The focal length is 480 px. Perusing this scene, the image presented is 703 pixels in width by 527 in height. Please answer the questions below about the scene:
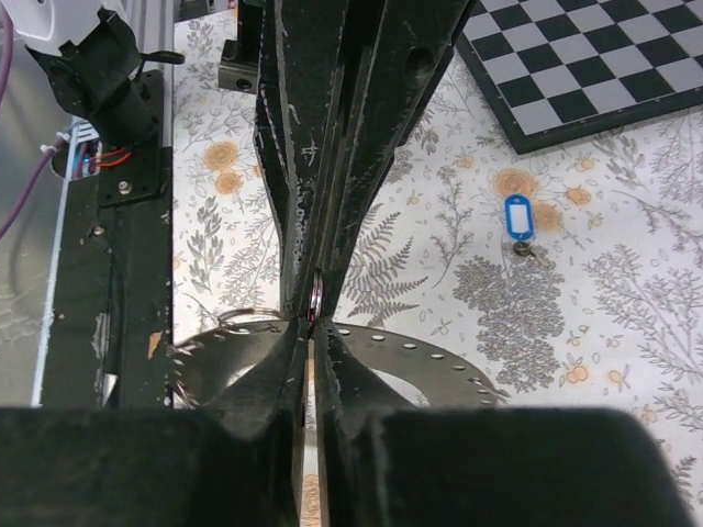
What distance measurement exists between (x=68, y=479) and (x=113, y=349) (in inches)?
17.23

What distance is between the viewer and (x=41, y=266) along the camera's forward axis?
1.522 feet

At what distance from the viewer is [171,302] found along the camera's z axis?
17.16 inches

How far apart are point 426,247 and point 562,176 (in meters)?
0.147

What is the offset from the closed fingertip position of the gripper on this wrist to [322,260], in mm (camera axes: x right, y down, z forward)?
(4, -21, -6)

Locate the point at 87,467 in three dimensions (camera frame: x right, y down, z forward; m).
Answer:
(-0.018, 0.014, 0.030)

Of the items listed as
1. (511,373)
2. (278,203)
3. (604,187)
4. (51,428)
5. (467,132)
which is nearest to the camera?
(51,428)

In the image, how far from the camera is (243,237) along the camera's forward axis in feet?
1.508

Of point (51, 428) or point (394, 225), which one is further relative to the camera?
point (394, 225)

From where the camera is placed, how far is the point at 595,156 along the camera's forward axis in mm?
464

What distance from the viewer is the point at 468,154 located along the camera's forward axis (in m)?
0.480

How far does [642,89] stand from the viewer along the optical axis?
471 mm

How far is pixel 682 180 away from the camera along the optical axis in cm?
44.3

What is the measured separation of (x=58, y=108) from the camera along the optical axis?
1.893ft

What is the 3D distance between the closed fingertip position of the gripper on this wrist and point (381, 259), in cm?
29.0

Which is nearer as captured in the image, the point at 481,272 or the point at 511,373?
the point at 511,373

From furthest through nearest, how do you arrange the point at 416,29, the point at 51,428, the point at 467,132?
the point at 467,132, the point at 416,29, the point at 51,428

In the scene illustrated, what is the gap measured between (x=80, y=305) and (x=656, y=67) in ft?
1.977

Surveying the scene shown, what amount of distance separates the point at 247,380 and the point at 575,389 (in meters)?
0.342

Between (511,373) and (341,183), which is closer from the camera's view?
(341,183)

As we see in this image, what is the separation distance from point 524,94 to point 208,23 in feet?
1.378

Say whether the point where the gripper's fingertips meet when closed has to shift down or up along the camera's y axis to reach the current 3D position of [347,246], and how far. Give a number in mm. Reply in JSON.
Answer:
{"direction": "up", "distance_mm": 25}

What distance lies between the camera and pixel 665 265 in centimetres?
40.8

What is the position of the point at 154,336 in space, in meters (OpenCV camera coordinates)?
(-0.180, 0.066, 0.418)

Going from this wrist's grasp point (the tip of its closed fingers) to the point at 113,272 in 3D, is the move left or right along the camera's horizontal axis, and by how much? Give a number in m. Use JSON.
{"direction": "left", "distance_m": 0.223}

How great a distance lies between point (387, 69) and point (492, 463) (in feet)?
0.371

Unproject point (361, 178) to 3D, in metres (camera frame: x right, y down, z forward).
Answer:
(0.003, -0.024, 0.135)
